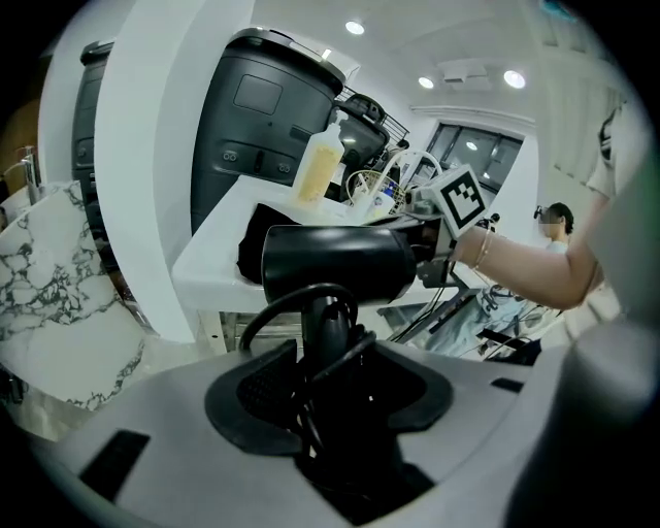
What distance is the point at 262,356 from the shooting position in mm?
63

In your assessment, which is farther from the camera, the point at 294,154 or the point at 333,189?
the point at 333,189

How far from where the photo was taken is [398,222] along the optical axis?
190 millimetres

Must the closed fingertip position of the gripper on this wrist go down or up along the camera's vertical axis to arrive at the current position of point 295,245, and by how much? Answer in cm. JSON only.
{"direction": "up", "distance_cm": 6.5}

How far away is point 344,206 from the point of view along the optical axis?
64.5cm

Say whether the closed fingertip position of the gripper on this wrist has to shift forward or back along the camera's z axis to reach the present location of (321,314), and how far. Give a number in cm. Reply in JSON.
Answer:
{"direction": "back", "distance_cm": 2.1}

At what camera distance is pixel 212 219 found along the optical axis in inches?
8.71

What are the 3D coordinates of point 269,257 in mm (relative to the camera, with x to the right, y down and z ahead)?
(-38, -4, 95)

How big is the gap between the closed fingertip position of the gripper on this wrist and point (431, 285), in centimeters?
17.3

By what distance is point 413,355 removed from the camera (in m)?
0.06

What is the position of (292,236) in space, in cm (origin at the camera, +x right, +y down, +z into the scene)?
(-2.4, -1.8, 10.1)

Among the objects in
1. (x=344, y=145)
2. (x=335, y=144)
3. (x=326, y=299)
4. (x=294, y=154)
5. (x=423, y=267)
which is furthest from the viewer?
(x=344, y=145)

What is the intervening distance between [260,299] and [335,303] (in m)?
0.12

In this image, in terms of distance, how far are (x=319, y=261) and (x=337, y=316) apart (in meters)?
0.04

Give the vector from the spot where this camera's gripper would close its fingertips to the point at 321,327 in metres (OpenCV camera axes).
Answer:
(-0.013, -0.016, -0.023)

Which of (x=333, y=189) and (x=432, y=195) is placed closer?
(x=432, y=195)

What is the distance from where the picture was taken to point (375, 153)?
3.490 ft

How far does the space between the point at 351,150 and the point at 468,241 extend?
3.810 ft

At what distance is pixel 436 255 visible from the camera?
0.551ft

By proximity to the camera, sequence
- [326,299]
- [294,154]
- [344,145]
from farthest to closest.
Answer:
[344,145]
[294,154]
[326,299]

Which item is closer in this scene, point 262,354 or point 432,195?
point 262,354

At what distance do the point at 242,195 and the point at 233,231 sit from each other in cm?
18.7

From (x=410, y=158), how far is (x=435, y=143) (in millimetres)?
1179

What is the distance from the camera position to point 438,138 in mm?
4363

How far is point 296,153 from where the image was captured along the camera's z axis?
23.51 inches

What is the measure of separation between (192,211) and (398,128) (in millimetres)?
7538

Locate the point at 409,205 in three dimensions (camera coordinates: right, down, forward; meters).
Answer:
(0.119, -0.085, 0.207)
